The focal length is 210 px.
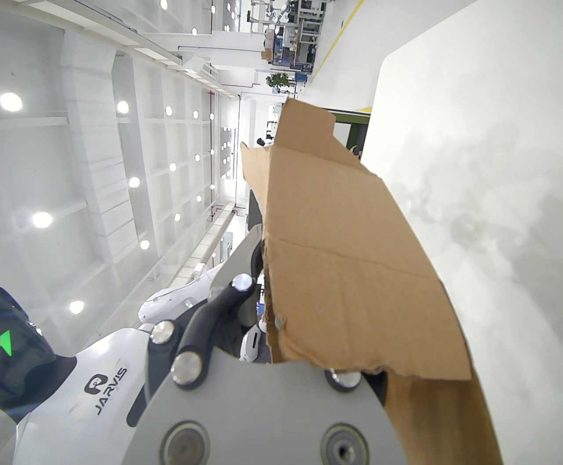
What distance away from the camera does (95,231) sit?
402.9 centimetres

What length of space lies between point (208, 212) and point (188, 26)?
5.234 meters

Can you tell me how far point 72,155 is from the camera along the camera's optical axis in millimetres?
3496

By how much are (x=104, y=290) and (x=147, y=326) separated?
493.9 centimetres

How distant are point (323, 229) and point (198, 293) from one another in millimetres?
557

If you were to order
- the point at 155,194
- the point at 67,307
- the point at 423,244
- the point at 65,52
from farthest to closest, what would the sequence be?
the point at 155,194, the point at 67,307, the point at 65,52, the point at 423,244

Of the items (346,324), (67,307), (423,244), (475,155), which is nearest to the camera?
(346,324)

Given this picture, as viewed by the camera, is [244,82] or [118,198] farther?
[244,82]

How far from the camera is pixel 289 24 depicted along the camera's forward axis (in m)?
3.982

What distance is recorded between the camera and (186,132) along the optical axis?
20.263 ft

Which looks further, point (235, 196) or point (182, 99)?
point (235, 196)

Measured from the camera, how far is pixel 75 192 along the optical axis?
143.07 inches

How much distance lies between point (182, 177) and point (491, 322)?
22.649 feet

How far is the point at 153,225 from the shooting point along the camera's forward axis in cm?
507.7

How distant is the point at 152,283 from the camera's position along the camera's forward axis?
507.4cm

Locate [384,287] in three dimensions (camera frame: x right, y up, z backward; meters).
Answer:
(0.040, -0.025, -0.075)

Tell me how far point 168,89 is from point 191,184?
2.680 meters

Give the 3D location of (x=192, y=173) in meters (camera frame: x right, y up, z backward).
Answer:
(-2.682, 1.504, -6.719)

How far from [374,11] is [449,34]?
2.223m

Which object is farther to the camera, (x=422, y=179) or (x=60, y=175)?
(x=60, y=175)

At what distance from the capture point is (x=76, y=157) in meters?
3.555

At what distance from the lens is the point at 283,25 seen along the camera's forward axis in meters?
4.039

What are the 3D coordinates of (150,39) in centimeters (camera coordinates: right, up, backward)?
(-254.7, 366.3, -397.6)
